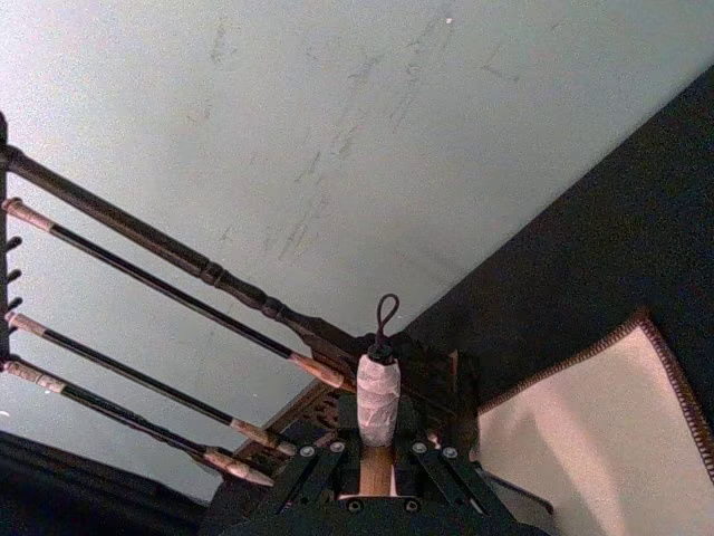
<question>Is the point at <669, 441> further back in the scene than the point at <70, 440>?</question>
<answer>No</answer>
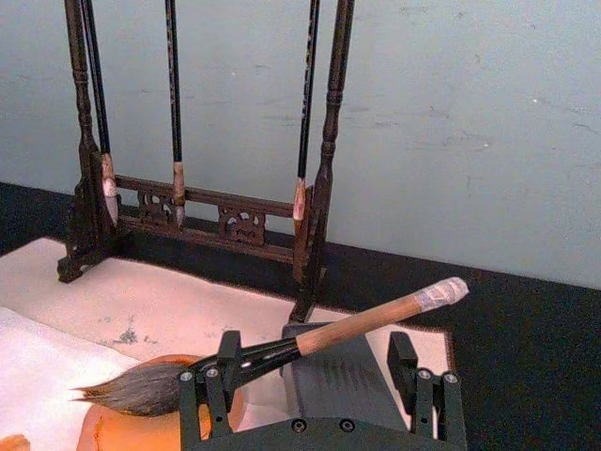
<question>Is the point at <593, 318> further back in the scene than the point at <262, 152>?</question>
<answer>No</answer>
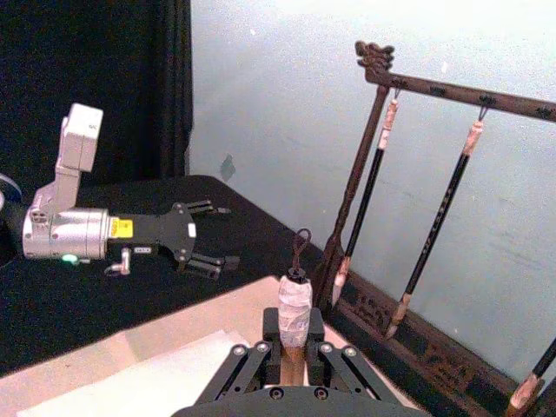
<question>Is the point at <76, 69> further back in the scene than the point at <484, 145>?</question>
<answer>Yes</answer>
